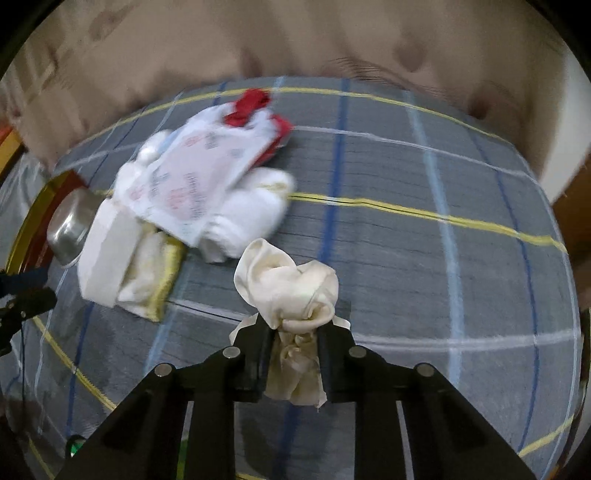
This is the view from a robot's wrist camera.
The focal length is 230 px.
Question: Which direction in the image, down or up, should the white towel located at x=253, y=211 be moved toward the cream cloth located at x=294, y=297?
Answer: Down

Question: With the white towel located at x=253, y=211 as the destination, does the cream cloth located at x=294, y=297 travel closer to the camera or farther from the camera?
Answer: Farther

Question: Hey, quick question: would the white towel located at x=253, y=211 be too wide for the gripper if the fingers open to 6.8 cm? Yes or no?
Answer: No

